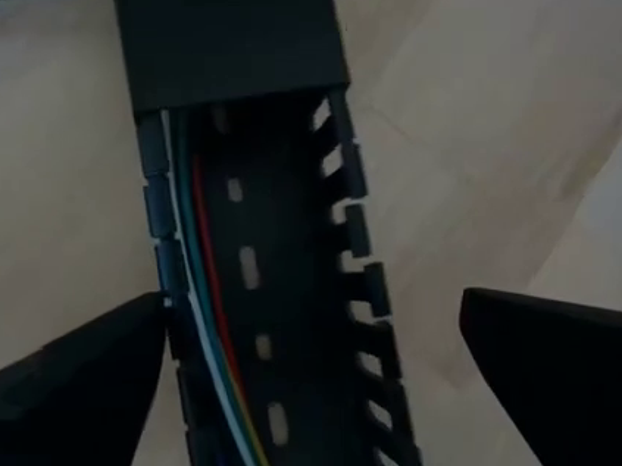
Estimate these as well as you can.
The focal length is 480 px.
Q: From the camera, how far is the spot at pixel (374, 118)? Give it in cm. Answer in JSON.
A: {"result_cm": 16.5}
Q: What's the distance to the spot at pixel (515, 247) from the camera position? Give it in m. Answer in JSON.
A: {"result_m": 0.173}
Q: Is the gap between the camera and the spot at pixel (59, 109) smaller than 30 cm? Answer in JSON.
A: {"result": true}
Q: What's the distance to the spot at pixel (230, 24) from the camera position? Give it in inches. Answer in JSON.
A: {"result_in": 4.4}
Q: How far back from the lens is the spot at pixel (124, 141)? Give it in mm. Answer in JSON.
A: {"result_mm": 146}
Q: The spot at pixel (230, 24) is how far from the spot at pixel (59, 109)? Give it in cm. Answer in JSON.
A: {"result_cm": 6.7}
